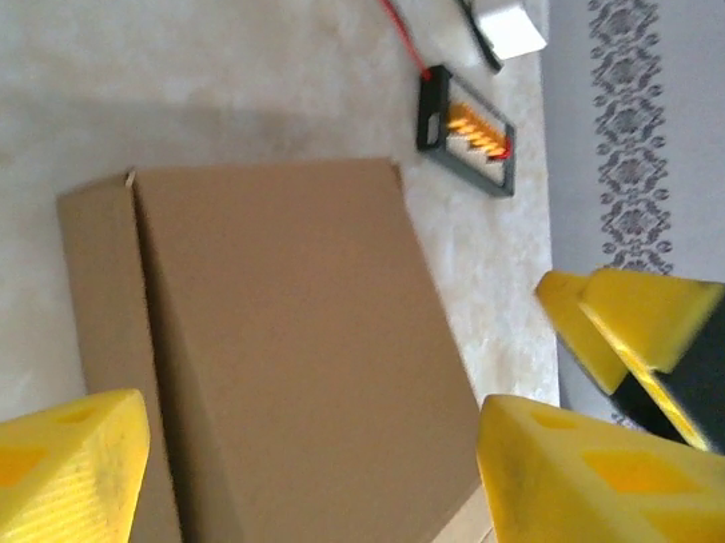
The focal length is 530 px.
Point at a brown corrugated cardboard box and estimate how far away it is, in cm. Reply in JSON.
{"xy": [262, 296], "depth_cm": 18.0}
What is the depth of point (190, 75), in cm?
23.8
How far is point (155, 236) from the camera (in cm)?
15.7
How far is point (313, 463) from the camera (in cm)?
17.1
